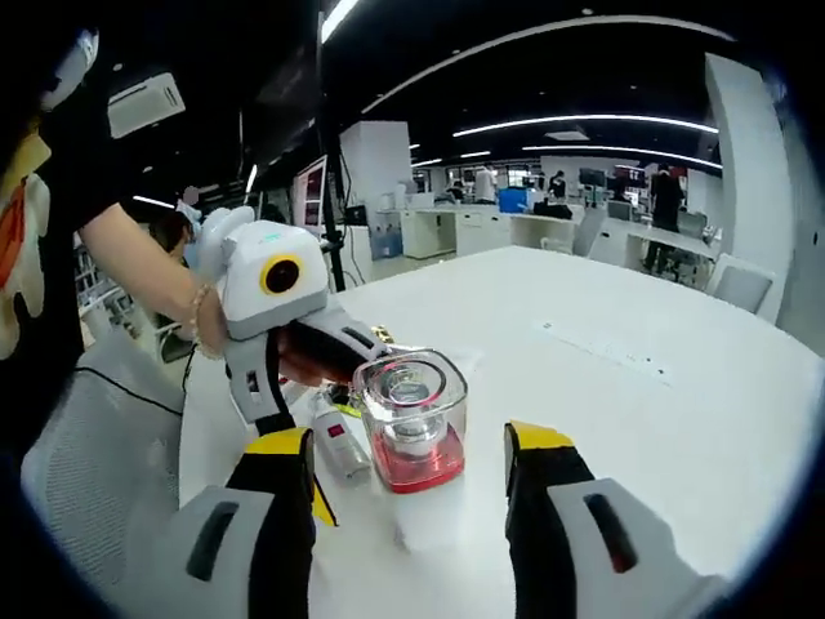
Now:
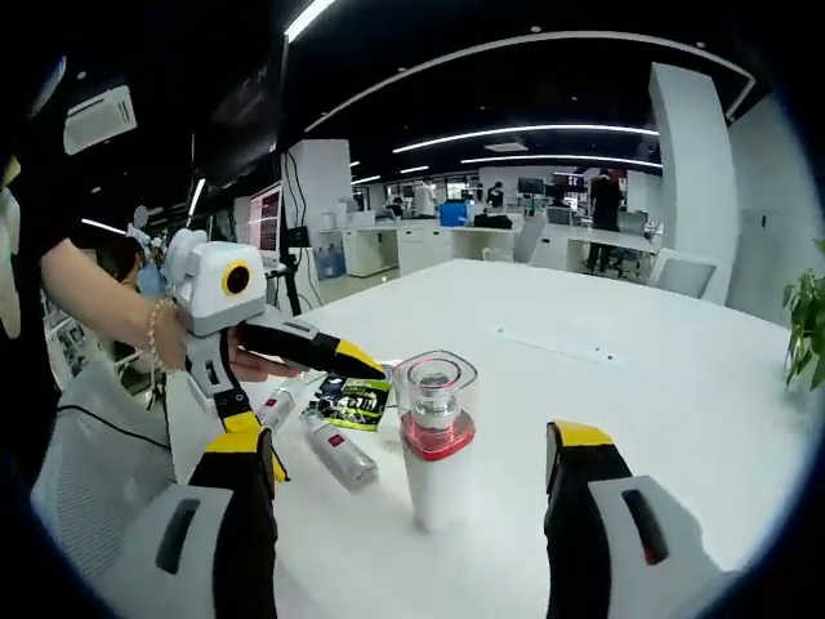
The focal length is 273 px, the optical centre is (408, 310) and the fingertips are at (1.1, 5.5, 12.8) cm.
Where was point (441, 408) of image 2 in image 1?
[419, 430]
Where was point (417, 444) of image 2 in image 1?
[385, 473]
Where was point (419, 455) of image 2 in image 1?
[388, 486]
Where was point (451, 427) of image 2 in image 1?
[434, 453]
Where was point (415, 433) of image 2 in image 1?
[384, 460]
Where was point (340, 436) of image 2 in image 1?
[341, 426]
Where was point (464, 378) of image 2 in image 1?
[450, 394]
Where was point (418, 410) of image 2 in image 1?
[388, 432]
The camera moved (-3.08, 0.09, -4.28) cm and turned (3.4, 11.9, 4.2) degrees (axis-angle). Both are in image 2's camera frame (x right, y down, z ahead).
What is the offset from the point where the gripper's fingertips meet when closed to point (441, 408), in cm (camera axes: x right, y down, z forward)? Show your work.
In image 1: (419, 430)
Lens distortion: small
With the camera's turn undone = (419, 430) rotated by (-3.4, -11.9, -4.2) degrees = (371, 452)
Parallax in x = 371 - 441 = -70 px
Pixels from centre = 371 - 408 = -37 px
Depth = (focal length × move right - pixels from centre × move ahead) / parallax = (273 × (-3.08) - (-37) × (-4.28)) / (-70) = (-840.84 - 158.36) / (-70) = -999.2 / (-70) = 14.3 cm
Right of the camera ≈ 1.8 cm
Down from the camera ≈ 5.4 cm
From the fingertips = (right, down, depth) - fingertips = (1.8, 5.4, 14.3) - (1.1, 5.5, 12.8) = (0.7, -0.1, 1.5) cm
Between the fingers? no
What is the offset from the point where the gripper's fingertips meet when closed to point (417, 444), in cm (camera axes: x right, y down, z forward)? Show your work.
In image 1: (385, 473)
Lens distortion: large, but it has little effect on this depth
With the camera's turn undone = (385, 473) rotated by (-3.4, -11.9, -4.2) degrees = (338, 506)
Parallax in x = 338 - 417 = -79 px
Pixels from centre = 338 - 408 = -70 px
Depth = (focal length × move right - pixels from centre × move ahead) / parallax = (273 × (-3.08) - (-70) × (-4.28)) / (-79) = (-840.84 - 299.6) / (-79) = -1140.44 / (-79) = 14.4 cm
Right of the camera ≈ 0.5 cm
Down from the camera ≈ 7.7 cm
From the fingertips = (right, down, depth) - fingertips = (0.5, 7.7, 14.4) - (1.1, 5.5, 12.8) = (-0.6, 2.2, 1.6) cm
Between the fingers? no
